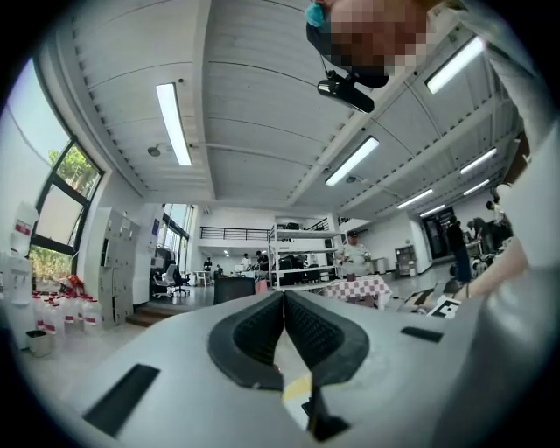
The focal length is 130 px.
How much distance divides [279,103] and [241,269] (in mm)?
5779

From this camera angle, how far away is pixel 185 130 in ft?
4.585

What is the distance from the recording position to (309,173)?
252.3cm

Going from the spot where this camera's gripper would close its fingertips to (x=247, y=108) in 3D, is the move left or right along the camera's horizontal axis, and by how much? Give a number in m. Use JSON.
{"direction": "left", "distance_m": 0.437}

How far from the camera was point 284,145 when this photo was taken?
1913 millimetres

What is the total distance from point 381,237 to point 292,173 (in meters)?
5.309

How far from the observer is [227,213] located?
20.410ft

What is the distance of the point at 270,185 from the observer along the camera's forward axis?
2.918 m

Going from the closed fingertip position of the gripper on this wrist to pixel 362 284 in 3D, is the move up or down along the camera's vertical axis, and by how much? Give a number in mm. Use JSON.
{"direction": "down", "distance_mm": 788}

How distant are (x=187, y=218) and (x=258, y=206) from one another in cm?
440.8

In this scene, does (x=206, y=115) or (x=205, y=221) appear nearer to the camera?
(x=206, y=115)

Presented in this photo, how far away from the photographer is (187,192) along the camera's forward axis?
8.947 feet

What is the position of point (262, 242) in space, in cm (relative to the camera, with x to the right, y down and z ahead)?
(-94.9, 83.6, 631.9)

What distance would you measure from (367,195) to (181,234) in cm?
724.1

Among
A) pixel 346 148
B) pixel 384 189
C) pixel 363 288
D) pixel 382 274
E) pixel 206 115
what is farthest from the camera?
pixel 382 274

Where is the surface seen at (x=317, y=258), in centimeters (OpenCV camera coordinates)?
(169.9, 156.9, 604.2)

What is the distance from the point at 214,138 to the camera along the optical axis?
1.629 m

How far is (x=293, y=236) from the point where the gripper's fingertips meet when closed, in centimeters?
313.3

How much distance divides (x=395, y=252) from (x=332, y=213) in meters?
3.683

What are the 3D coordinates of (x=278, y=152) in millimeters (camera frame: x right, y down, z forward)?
(-48, -1233, 2042)

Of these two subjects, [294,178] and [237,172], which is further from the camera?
[294,178]

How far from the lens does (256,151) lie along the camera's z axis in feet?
6.072

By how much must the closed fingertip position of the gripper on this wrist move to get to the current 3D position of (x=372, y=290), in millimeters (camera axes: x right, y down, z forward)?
(1255, 844, 1398)

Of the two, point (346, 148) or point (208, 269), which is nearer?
point (346, 148)

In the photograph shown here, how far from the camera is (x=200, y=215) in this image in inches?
233.83

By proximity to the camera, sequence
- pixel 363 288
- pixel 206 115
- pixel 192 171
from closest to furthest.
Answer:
pixel 206 115 < pixel 363 288 < pixel 192 171

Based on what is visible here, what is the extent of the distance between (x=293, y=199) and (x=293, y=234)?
2.971 ft
